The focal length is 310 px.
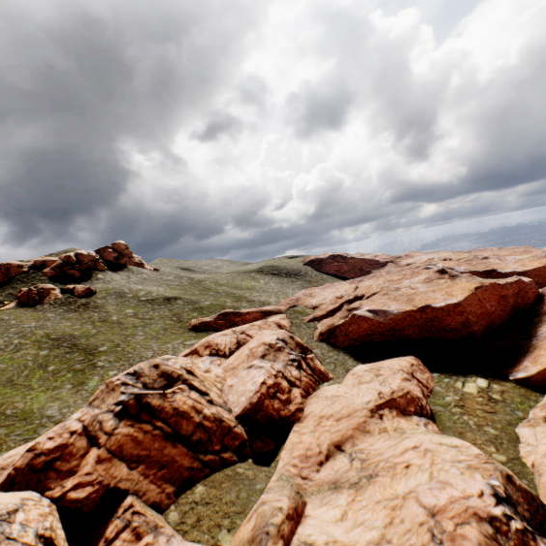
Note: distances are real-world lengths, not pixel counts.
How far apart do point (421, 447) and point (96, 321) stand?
5218 centimetres

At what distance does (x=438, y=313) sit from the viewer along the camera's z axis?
46.7 m

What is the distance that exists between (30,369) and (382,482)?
4167 cm

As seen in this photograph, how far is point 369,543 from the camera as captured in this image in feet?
57.8

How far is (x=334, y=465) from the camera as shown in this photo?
987 inches

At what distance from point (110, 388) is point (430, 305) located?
4308 centimetres

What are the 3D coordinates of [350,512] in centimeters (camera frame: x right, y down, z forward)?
(510, 1569, 2010)

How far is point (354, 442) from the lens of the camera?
89.6ft

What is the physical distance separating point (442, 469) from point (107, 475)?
22447 mm

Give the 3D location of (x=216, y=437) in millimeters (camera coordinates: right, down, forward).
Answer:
(-4834, 14383, 27245)

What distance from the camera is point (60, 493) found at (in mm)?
21237

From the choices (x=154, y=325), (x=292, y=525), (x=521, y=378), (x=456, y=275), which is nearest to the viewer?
(x=292, y=525)

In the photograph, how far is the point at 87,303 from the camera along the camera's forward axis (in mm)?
59749

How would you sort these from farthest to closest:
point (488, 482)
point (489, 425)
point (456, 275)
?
point (456, 275) → point (489, 425) → point (488, 482)

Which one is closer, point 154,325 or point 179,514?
point 179,514

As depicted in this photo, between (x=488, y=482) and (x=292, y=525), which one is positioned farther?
(x=292, y=525)

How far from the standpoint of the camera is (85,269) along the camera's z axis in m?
70.0

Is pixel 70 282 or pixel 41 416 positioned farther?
pixel 70 282

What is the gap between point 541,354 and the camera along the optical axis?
127 feet

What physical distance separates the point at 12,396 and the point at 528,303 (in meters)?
77.6

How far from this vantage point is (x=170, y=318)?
5784 cm

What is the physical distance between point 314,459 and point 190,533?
34.3 ft

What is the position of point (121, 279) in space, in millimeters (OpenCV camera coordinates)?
(-34329, 1693, 72333)
